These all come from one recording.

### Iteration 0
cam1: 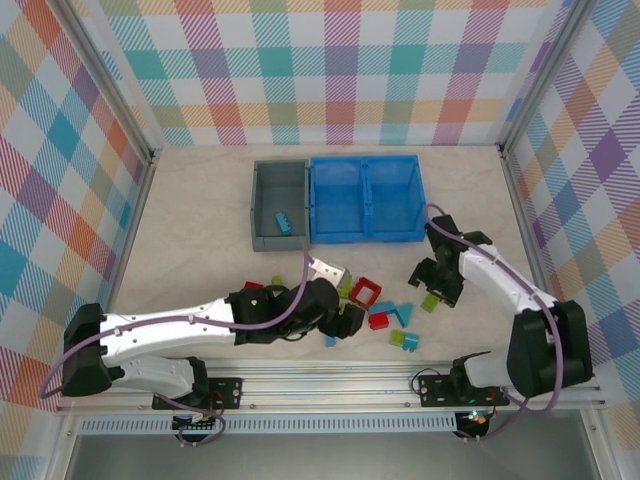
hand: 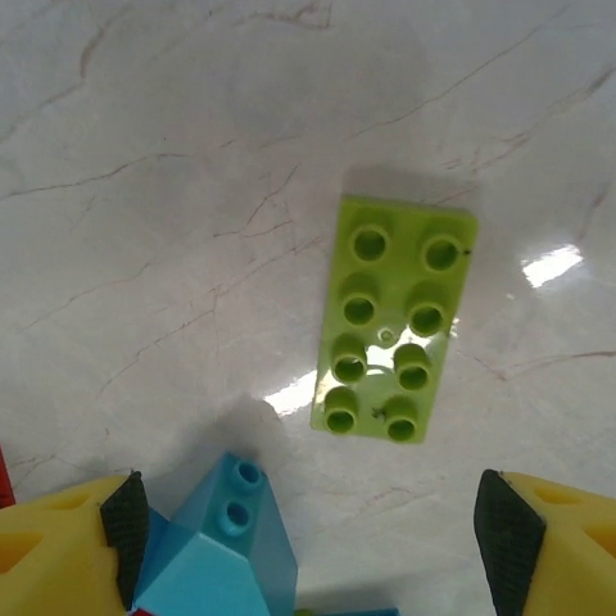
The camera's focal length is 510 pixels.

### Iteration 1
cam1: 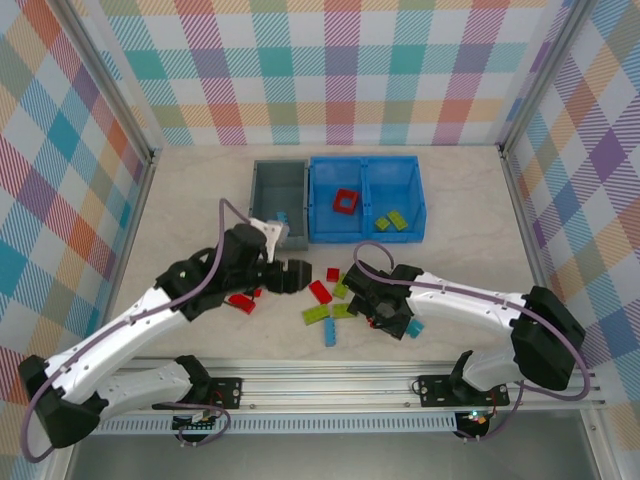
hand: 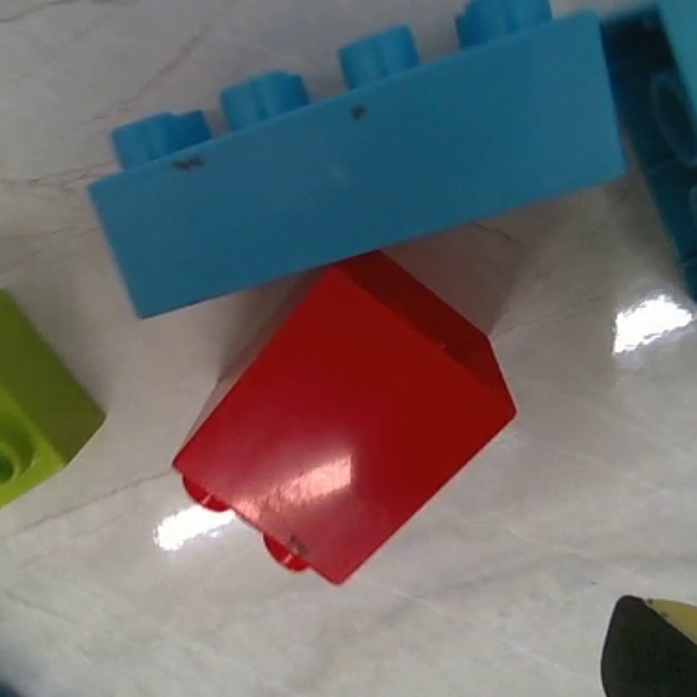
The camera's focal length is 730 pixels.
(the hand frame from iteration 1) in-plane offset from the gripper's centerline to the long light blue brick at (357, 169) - right by 0.7 centimeters; up by 5.5 centimeters

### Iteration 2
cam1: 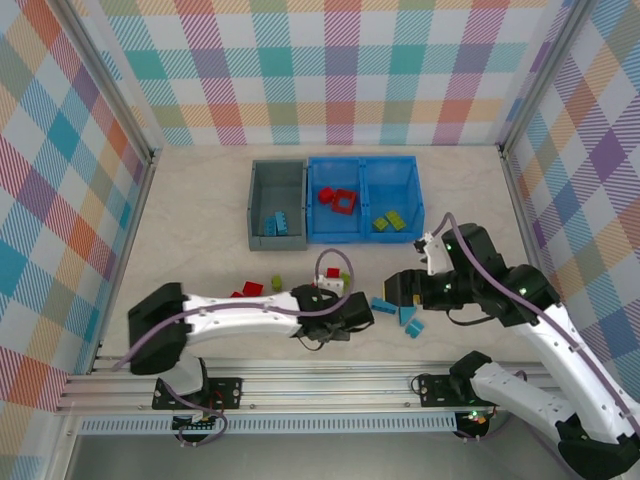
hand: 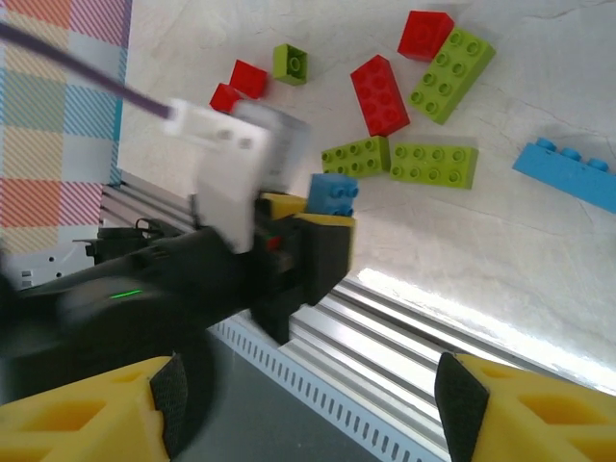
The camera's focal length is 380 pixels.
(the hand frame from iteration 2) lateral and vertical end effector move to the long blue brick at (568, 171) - right by 16.0 centimeters; up by 0.4 centimeters
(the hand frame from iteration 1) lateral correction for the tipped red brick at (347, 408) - right by 0.7 centimeters
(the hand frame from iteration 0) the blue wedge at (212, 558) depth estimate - 13.3 centimeters
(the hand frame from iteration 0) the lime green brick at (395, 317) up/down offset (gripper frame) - up by 1.7 centimeters
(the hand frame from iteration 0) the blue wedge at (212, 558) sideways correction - left by 2.5 centimeters
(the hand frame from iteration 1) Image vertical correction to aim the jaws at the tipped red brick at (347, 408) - up
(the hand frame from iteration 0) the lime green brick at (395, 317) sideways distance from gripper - right by 2.1 centimeters
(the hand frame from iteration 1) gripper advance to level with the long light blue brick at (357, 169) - 2.1 centimeters
